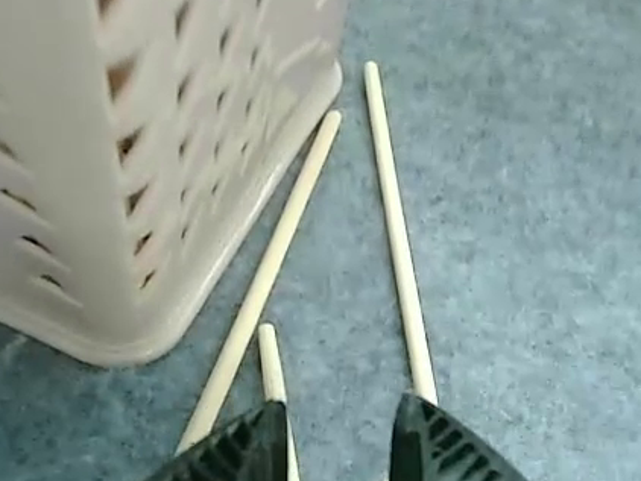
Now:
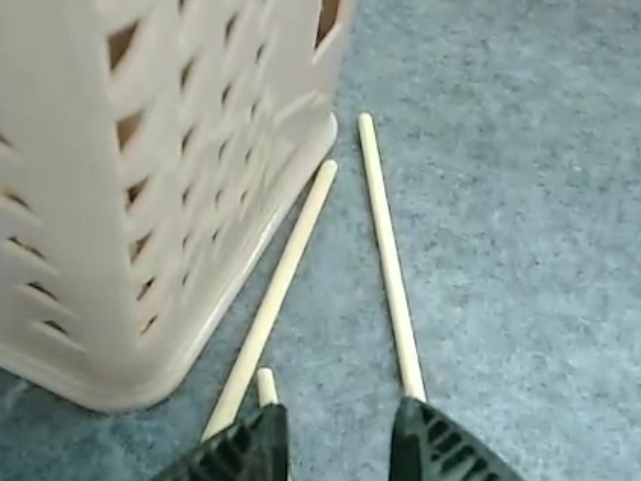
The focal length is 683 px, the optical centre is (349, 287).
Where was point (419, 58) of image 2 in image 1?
[428, 4]
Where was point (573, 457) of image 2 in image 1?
[577, 415]
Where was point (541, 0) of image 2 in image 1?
out of view
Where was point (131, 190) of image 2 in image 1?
[125, 143]
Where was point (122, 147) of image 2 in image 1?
[114, 98]
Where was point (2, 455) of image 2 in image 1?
[1, 409]
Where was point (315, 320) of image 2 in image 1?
[317, 276]
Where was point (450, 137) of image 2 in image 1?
[458, 88]
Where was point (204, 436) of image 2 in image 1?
[204, 392]
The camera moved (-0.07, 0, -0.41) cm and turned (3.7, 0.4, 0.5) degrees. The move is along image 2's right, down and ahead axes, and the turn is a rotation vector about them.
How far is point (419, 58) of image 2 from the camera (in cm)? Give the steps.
In image 1: (428, 4)
Lens distortion: small
Corrected for the turn = (428, 4) rotated by (-3.7, -0.4, -0.5) degrees = (419, 54)
Shift in y = 54 - 58 = -4 px, too small to triangulate
Depth by eye ≈ 32.2 cm
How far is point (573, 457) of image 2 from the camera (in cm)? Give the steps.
In image 1: (577, 415)
Lens distortion: small
Corrected for the turn = (577, 415) rotated by (-3.7, -0.4, -0.5) degrees = (576, 459)
Shift in x = 576 - 573 = 3 px, too small to triangulate
Depth by eye ≈ 20.6 cm
